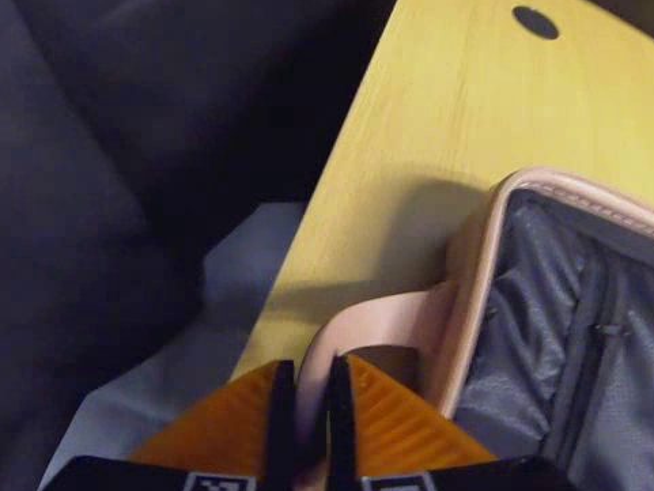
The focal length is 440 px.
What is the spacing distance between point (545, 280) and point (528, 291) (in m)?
0.012

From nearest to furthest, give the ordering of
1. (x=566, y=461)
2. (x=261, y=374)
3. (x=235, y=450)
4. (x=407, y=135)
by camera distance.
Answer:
1. (x=235, y=450)
2. (x=261, y=374)
3. (x=566, y=461)
4. (x=407, y=135)

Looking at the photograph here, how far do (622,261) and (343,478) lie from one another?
214 millimetres

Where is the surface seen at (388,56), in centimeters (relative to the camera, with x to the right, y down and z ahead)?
(4.6, -15.3, 28.3)

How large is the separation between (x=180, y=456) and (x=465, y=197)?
0.721ft

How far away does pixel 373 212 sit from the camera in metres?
0.233

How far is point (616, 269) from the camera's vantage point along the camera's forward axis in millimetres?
210

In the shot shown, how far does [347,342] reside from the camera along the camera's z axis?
0.509 feet

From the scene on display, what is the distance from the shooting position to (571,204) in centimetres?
18.8

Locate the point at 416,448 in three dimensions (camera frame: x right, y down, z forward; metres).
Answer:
(0.021, 0.056, 0.093)

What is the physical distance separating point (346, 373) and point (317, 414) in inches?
0.70

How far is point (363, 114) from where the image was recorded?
10.12 inches

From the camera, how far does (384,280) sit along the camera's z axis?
220 millimetres

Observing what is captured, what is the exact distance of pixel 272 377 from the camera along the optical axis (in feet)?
0.413

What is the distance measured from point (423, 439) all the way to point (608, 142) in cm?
32.7

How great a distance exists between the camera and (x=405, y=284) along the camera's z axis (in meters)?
0.222

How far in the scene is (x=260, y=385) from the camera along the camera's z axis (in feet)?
0.398

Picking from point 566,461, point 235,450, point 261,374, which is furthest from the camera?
point 566,461

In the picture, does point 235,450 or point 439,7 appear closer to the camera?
point 235,450

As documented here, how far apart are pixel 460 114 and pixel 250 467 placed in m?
0.269

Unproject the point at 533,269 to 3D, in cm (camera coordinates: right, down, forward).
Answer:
(10.5, 1.8, 20.6)

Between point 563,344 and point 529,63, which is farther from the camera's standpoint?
point 529,63

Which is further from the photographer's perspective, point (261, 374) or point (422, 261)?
point (422, 261)
